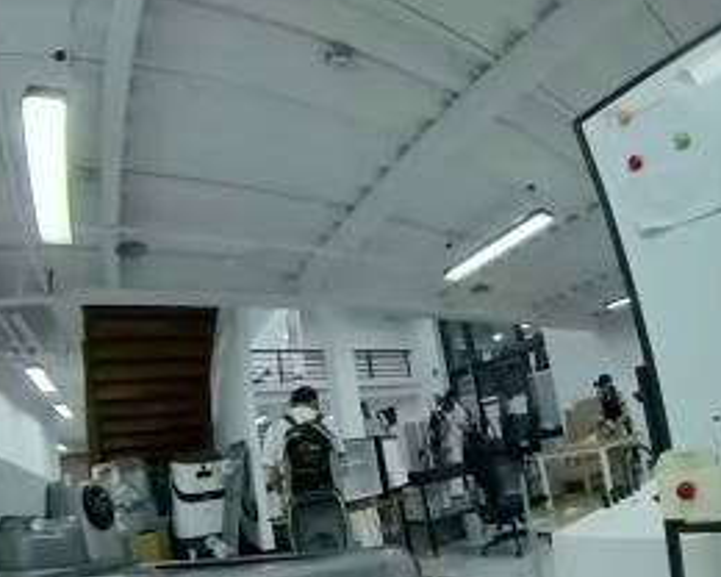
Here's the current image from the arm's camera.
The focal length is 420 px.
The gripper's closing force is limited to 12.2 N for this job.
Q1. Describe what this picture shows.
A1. A tilted view of a large white-ceilinged workspace with long bright lights, a few people standing among desks and equipment, a dark brown staircase on the left and a white board on the right.

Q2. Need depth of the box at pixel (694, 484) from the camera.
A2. 44 cm

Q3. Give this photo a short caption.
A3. People at work in a bright, open workshop

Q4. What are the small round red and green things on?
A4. The white board on the right

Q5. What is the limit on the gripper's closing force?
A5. 12.2 N

